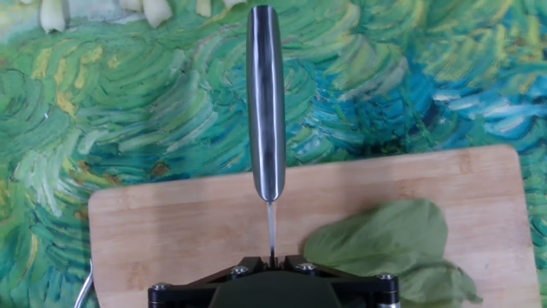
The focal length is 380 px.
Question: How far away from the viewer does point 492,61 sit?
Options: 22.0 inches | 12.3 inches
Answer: 12.3 inches

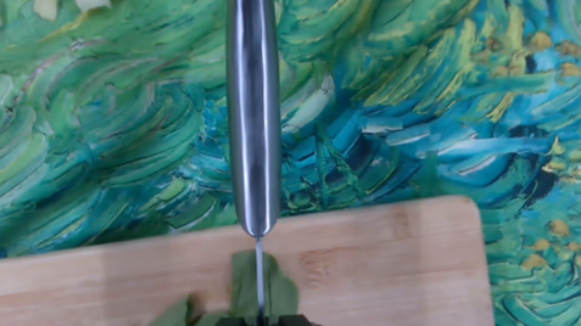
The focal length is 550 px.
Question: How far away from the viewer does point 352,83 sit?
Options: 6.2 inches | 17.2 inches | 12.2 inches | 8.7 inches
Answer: 12.2 inches

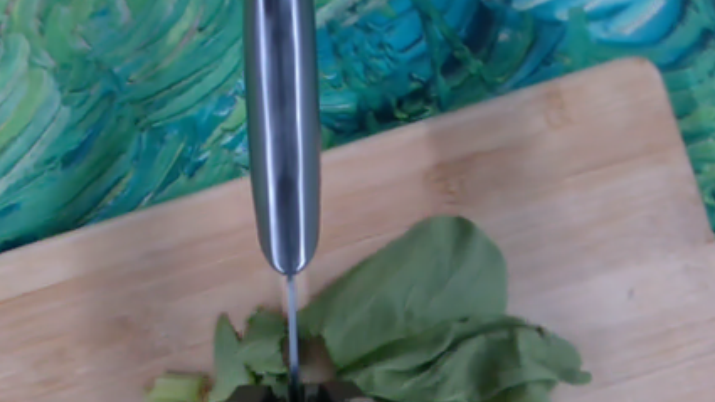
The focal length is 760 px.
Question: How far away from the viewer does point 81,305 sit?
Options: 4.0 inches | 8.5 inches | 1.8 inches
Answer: 8.5 inches

